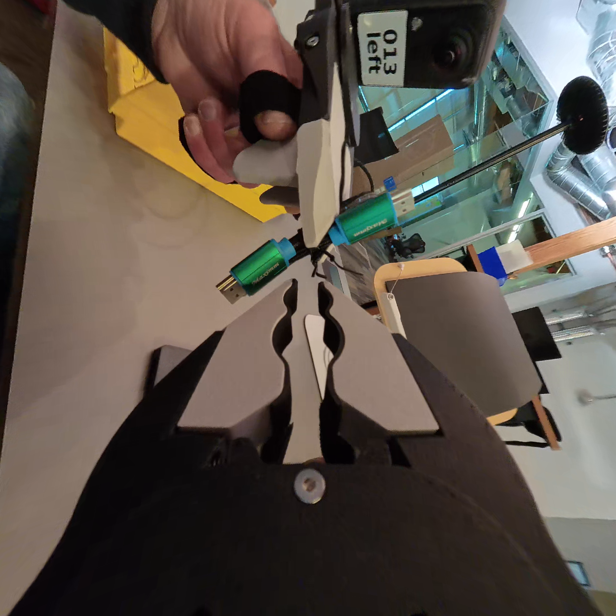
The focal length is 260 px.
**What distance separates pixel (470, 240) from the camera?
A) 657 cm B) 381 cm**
B) 381 cm

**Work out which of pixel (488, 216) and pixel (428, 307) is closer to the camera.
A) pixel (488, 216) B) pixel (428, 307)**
B) pixel (428, 307)

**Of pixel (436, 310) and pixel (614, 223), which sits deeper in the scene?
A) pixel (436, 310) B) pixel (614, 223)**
B) pixel (614, 223)

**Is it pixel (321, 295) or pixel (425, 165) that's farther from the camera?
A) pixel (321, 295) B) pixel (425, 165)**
B) pixel (425, 165)

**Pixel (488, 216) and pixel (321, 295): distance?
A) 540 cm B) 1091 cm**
A) 540 cm

